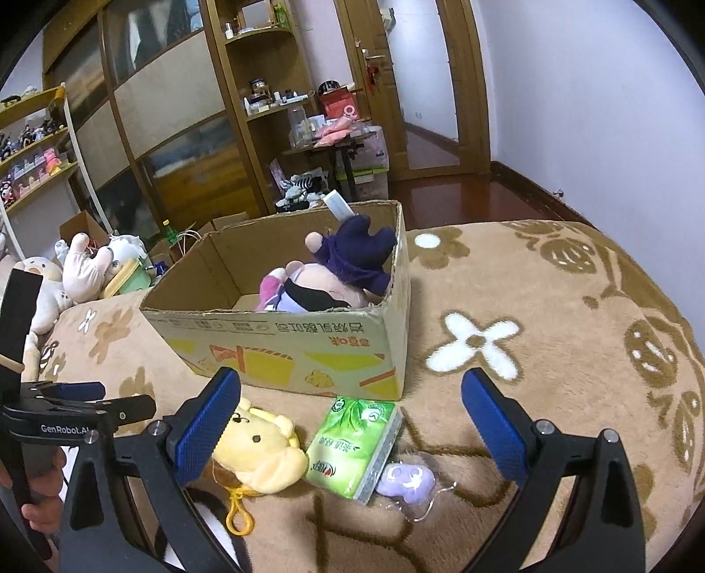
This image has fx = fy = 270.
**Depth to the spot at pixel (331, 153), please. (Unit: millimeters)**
About 1382 millimeters.

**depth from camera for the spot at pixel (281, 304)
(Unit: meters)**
About 0.184 meters.

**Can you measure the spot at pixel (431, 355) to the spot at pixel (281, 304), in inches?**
About 5.6 inches.

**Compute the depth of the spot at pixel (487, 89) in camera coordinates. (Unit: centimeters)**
About 134.4 centimeters.

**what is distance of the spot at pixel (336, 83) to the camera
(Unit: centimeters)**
About 129.1 centimeters.

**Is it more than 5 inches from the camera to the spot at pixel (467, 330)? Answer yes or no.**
Yes.

